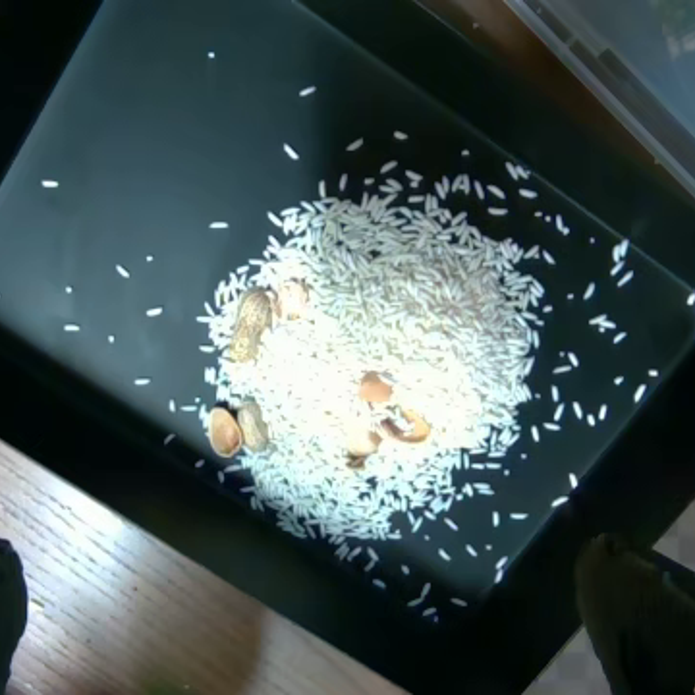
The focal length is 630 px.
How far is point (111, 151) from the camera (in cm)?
22.8
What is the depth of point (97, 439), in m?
0.241
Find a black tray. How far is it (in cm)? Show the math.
Position in the image: (168, 122)
Endpoints: (171, 543), (479, 57)
Apparent size = √((479 - 171)² + (543 - 57)²) = 575 px
Physical size ≈ 18.8 cm
Distance from the camera = focal length × physical size / apparent size = 630 × 18.8 / 575 = 20.6 cm
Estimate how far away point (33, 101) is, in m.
0.222
